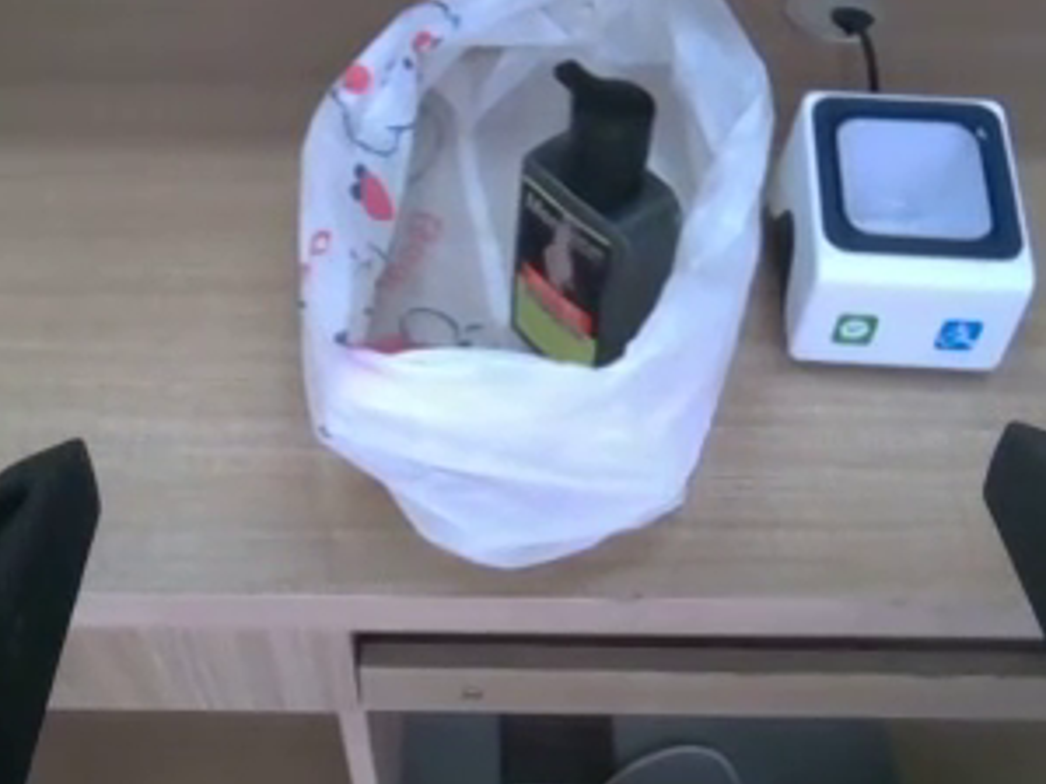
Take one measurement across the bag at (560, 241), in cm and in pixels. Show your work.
Real size ≈ 19.7 cm
Opposite edges: (302, 230), (757, 251)
Size in the image = √((757 - 302)² + (251 - 230)²) = 455 px
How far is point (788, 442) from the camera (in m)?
0.509
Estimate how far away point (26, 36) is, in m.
0.667
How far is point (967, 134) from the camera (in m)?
0.522
